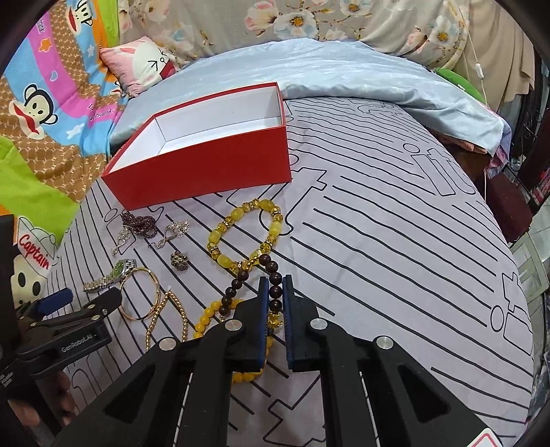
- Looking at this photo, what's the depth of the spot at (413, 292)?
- It's about 139 mm away.
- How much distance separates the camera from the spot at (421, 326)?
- 122 mm or so.
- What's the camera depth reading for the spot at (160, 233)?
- I'd say 212 mm.
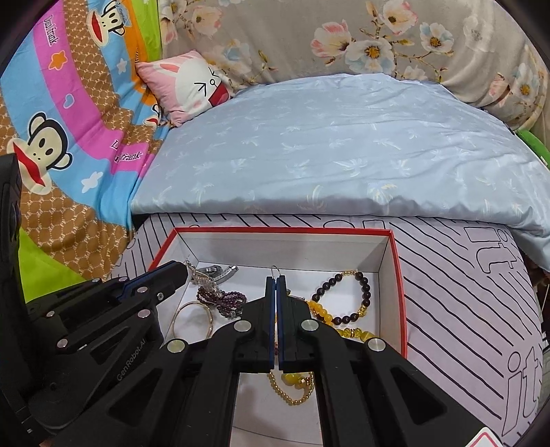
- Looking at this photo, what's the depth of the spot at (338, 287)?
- It's about 207 mm away.
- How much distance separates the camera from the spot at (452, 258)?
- 188 mm or so.
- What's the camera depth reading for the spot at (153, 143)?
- I'd say 525 mm.
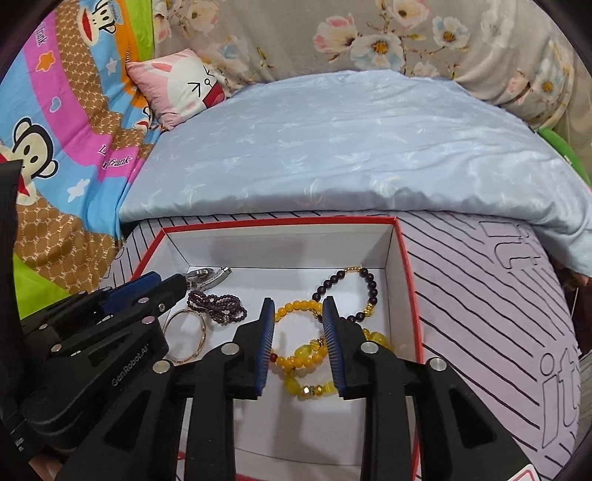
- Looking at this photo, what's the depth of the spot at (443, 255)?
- It's about 207 mm away.
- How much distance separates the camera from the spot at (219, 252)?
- 228 mm or so.
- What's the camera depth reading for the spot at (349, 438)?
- I'd say 120 mm.
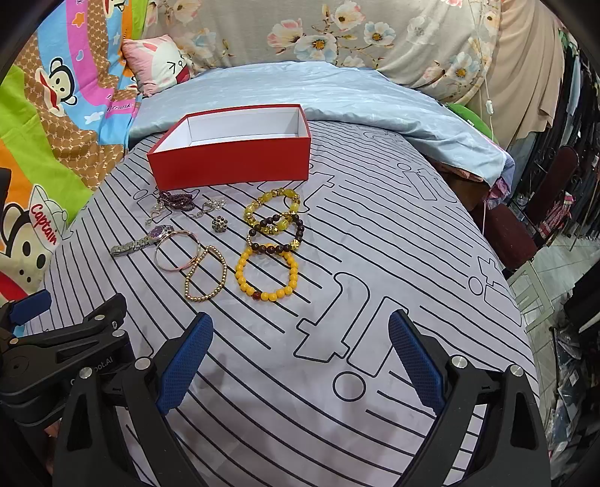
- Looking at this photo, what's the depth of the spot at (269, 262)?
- It's about 231 mm away.
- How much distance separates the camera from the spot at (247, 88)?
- 604 mm or so.
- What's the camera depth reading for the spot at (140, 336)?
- I'd say 168 mm.
